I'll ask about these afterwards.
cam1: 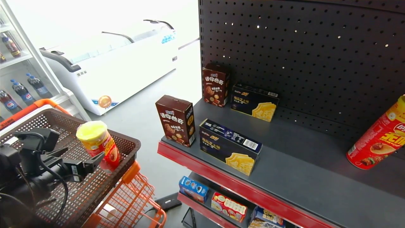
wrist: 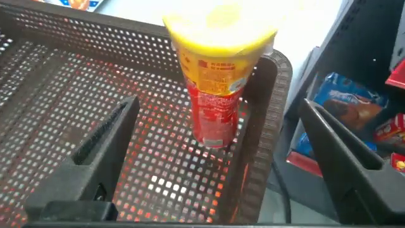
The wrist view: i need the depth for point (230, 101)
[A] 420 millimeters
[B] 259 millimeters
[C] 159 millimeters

C

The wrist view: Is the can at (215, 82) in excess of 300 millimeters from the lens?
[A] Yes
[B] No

B

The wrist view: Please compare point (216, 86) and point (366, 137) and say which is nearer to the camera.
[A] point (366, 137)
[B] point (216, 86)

B

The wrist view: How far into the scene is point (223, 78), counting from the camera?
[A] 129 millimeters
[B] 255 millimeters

A

